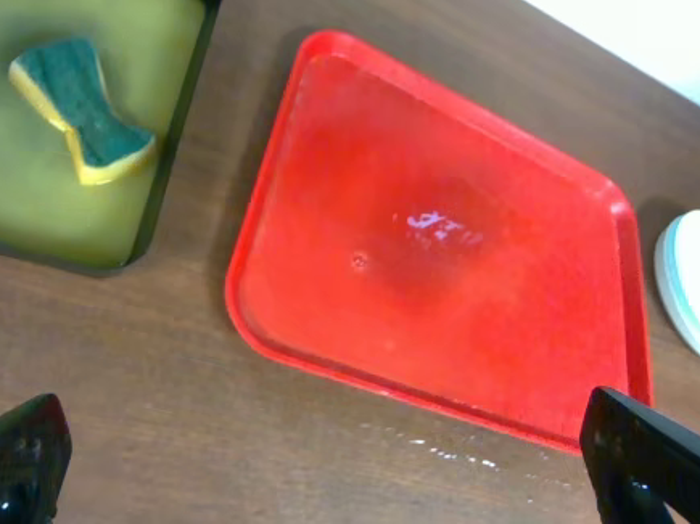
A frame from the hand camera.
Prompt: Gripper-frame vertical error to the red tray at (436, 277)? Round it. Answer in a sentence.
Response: The TCP, moving up or down in the gripper frame to center on the red tray at (436, 277), needs to go 0.15 m down.

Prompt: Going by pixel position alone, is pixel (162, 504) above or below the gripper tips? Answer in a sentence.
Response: In the camera image, pixel (162, 504) is below the gripper tips.

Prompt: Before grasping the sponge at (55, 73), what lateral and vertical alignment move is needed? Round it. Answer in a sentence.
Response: Correction is 0.17 m left and 0.02 m up.

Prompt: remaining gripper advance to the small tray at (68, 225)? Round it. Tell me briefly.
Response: Still 0.22 m.

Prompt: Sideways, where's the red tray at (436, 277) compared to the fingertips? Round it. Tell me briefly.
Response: About 0.09 m right.

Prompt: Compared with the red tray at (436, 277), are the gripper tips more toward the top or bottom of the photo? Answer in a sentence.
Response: The gripper tips are nearer the bottom of the photo than the red tray at (436, 277).

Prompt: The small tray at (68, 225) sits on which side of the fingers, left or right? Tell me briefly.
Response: Going by the photo, left.

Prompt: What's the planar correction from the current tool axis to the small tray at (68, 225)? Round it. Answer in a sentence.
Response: The gripper should go 0.16 m left and 0.06 m down.

